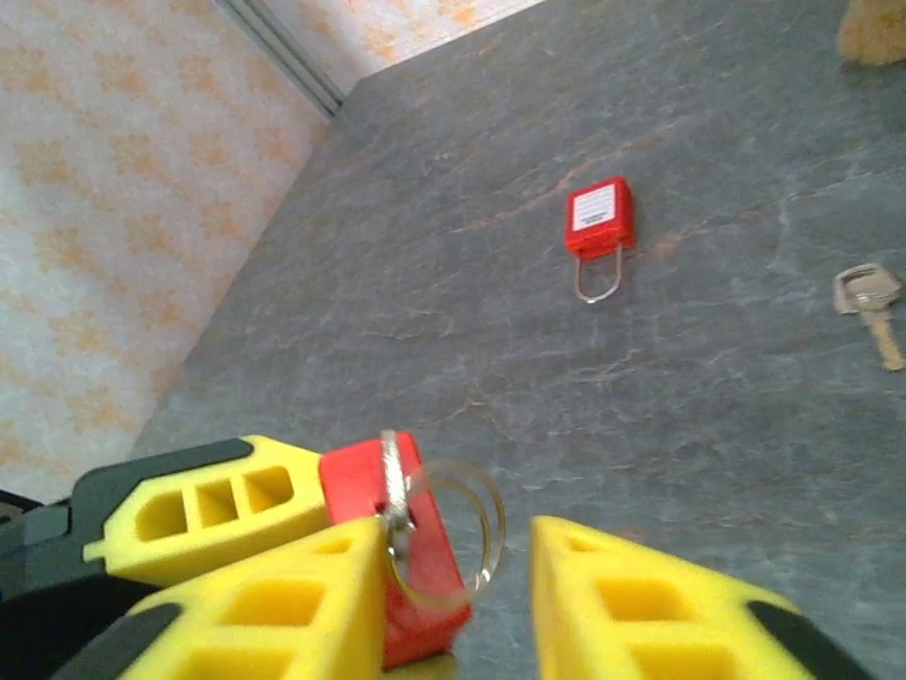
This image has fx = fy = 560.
Input: What is the position of the thin metal key expressed in the camera frame? Axes: x right, y down, z forward. Answer in inches.
Output: (7.1, -0.8, 9.5)
Input: vector from the fingertips to the brown teddy bear, camera axes (x right, y down, z forward), in inches?
Output: (8.4, -7.6, 7.5)
Input: In inches, what are the coordinates of the lock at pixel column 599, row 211 in a camera-aligned frame (x right, y down, z forward) whose origin is the gripper's fingertip point?
Output: (3.4, -4.4, 9.8)
